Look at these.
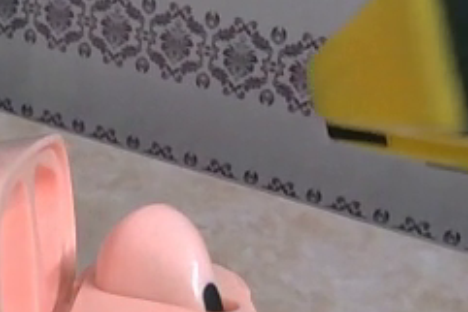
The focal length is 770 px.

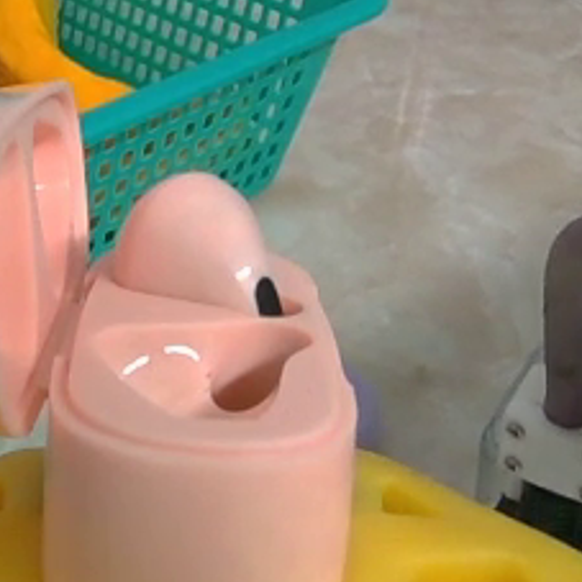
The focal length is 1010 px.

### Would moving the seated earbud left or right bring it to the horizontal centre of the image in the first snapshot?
right

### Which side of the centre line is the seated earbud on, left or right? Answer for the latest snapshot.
left

